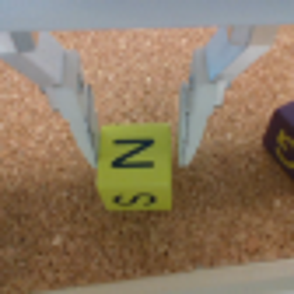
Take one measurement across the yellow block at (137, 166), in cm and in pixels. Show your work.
Physical size ≈ 3.3 cm
Opposite edges: (99, 166), (169, 166)
Apparent size = 169 - 99 = 70 px
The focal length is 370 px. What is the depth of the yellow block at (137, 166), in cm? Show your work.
Distance from the camera = focal length × physical size / apparent size = 370 × 3.3 / 70 = 17.4 cm
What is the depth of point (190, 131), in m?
0.16
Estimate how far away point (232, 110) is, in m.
0.23
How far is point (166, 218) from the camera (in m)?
0.19
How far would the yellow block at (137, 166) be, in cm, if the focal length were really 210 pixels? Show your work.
Distance from the camera = focal length × physical size / apparent size = 210 × 3.3 / 70 = 9.9 cm
